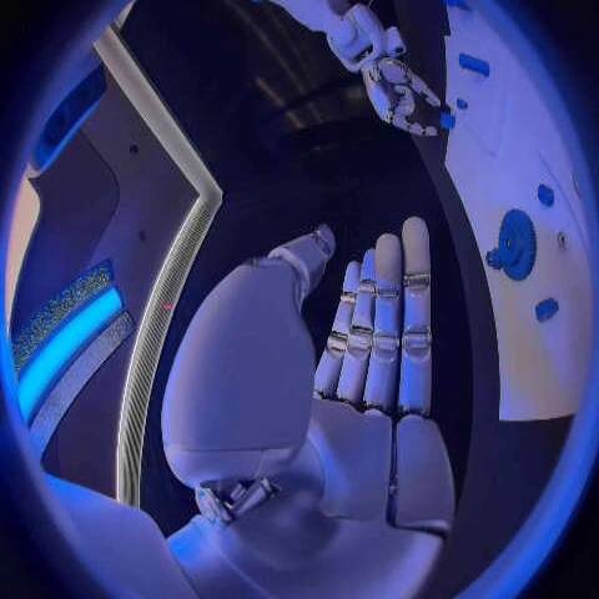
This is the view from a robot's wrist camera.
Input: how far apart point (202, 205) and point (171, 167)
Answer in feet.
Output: 1.4 feet
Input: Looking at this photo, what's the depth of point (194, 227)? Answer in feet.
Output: 4.4 feet
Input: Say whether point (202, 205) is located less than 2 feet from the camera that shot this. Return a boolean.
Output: false
